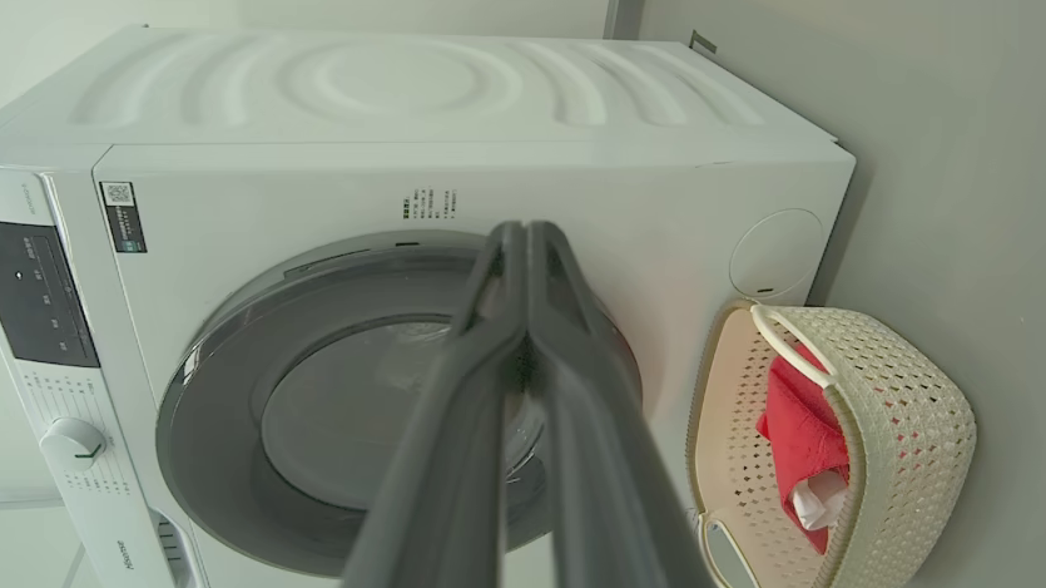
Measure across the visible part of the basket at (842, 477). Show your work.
True span ≈ 23.7 cm
Endpoints: (688, 449), (956, 499)
Span in the image = √((956 - 688)² + (499 - 449)²) = 273 px
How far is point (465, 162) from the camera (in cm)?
47.3
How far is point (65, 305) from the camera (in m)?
0.47
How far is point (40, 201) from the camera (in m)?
0.43
